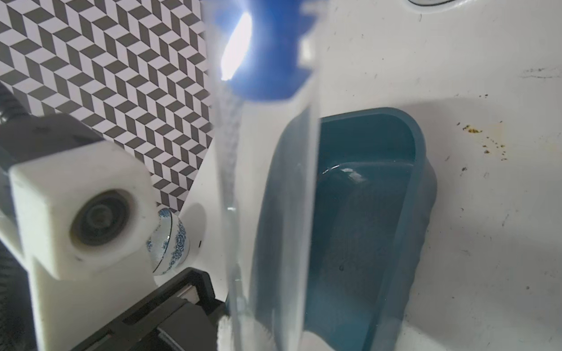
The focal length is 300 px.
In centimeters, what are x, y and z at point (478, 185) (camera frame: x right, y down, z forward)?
(15.1, 1.0, 25.3)

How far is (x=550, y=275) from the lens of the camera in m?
0.201

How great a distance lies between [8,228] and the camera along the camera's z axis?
3.36 inches

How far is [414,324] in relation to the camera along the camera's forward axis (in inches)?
9.23

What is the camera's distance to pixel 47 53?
0.476 meters

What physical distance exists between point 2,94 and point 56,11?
1.645ft

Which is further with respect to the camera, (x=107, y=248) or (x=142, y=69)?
(x=142, y=69)

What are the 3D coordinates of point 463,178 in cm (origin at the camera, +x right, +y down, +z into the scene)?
(14.5, 0.5, 26.3)

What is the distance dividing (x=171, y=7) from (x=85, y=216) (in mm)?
612

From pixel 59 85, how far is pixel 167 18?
8.90 inches

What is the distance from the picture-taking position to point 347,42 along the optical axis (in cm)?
44.2

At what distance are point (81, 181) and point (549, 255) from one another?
0.263 m

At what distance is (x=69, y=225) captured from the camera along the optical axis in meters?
0.072

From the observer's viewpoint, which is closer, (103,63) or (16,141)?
(16,141)

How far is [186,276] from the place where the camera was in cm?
15.0

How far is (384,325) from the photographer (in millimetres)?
214

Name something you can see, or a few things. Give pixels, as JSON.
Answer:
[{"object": "blue cap", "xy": [265, 16]}]

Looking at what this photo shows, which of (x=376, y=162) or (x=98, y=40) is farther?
(x=98, y=40)
